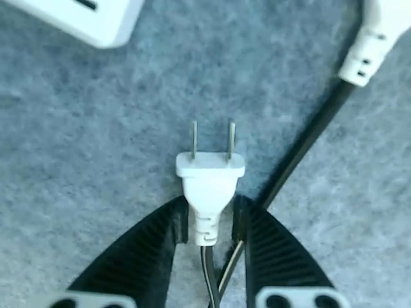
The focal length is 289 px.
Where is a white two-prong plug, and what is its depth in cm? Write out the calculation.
Position in the image: (210, 183)
Edge pixels: (182, 189), (244, 172)
Size in pixels = √((244 - 182)² + (189 - 172)²) = 64 px
Physical size ≈ 2.3 cm
Depth = focal length · physical size / size in pixels = 289 · 2.3 / 64 = 10.4 cm
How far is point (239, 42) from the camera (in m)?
0.092
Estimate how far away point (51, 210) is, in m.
0.124
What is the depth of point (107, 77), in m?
0.098
